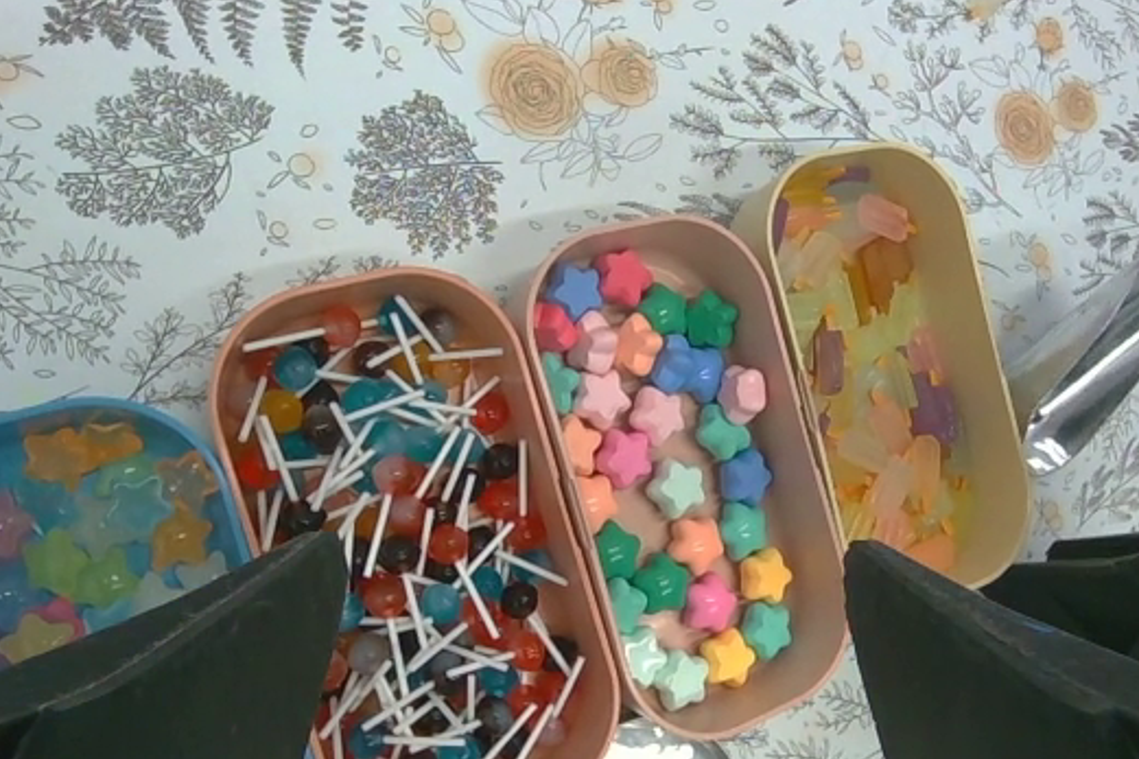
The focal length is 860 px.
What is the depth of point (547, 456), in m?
0.29
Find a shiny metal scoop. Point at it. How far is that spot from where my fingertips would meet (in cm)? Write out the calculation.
Where the fingertips would meet: pixel (591, 556), depth ≈ 14.9 cm
Shiny metal scoop: pixel (1070, 379), depth ≈ 37.7 cm
Forward = object depth - fingertip depth = 37.7 - 14.9 = 22.8 cm
Right of the fingertips ≈ 21.0 cm
Down from the fingertips ≈ -5.0 cm
Total distance = √(forward² + right² + down²) = √(22.8² + 21.0² + (-5.0)²) = 31.4 cm
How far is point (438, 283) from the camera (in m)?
0.29
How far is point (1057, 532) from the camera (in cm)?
43.1
